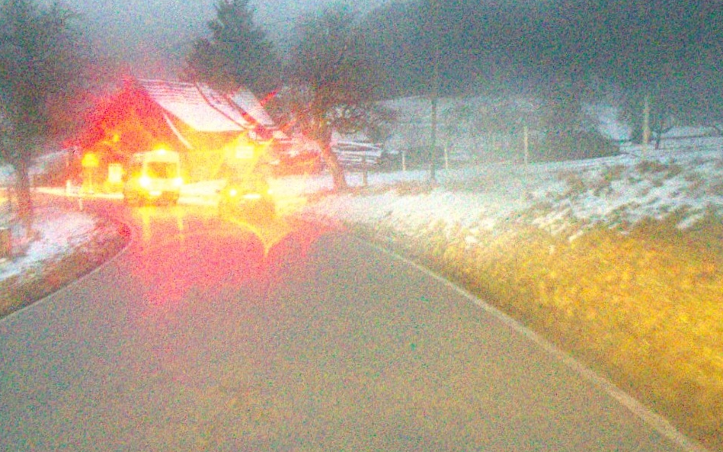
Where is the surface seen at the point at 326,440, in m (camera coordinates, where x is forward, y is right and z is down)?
(7.21, -0.20, 1.19)

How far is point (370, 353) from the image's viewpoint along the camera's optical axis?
1047cm

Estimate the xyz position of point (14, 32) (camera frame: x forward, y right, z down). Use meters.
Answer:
(59.97, -17.00, -9.03)

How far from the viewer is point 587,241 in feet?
46.5

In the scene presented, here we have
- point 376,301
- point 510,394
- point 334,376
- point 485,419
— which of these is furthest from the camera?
point 376,301

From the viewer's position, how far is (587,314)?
1161 cm

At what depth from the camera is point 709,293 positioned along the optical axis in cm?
964

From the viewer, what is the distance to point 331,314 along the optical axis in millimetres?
13555

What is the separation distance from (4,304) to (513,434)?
10099 mm

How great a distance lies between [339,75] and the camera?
46578mm

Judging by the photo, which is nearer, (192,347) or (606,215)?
(192,347)

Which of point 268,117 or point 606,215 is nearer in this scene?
point 606,215

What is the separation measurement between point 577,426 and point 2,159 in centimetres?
5237

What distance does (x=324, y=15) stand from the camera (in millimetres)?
47655

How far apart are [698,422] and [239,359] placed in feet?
13.5

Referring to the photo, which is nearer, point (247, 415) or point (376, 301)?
point (247, 415)

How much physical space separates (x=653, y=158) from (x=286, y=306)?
24.3 feet

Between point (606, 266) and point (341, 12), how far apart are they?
36.2 m

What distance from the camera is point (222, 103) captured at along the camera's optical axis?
59.6m

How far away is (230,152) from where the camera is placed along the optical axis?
5970cm

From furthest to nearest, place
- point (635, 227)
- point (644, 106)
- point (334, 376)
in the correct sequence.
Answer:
point (644, 106)
point (635, 227)
point (334, 376)

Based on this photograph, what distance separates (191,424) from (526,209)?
12851 mm

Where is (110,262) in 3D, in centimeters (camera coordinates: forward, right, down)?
(2319, -470, 66)
